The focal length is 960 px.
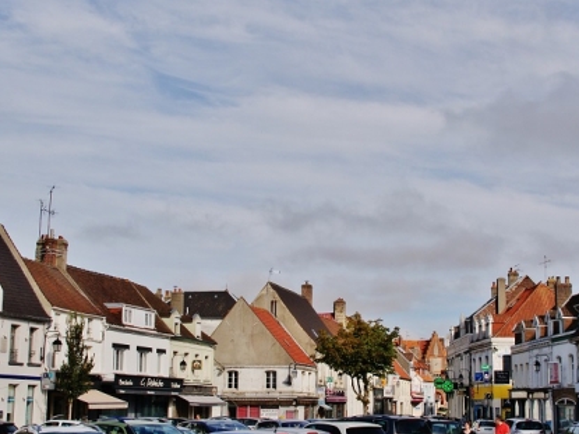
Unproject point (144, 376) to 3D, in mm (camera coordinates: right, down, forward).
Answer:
(-8271, 9096, 55673)

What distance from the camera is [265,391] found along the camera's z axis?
230 ft

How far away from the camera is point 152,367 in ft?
189

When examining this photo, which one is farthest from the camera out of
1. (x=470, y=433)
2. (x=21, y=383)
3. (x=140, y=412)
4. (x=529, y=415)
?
(x=529, y=415)

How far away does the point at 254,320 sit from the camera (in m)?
71.6

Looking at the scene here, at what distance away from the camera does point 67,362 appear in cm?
4709

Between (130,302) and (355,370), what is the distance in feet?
47.8

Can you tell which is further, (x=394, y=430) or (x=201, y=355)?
(x=201, y=355)

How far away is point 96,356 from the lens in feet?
171

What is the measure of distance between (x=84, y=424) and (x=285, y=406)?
50560mm

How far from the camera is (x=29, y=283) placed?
1977 inches

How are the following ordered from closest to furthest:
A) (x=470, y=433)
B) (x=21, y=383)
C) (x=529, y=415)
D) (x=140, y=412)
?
(x=470, y=433), (x=21, y=383), (x=140, y=412), (x=529, y=415)

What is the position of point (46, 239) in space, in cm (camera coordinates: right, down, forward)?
(-1387, 128, 5612)

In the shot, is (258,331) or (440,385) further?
(258,331)

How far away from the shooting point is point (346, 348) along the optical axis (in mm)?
59970

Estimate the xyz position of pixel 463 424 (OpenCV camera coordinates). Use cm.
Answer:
(571, 682, 3129)

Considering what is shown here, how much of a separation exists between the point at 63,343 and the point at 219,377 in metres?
21.9

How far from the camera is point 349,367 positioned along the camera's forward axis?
60331 millimetres

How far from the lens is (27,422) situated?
4755cm

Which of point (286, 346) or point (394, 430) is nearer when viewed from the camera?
point (394, 430)

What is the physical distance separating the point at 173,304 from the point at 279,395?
33.0 feet

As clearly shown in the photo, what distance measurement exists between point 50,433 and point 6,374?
28964 mm

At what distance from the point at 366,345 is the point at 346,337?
4.89 feet
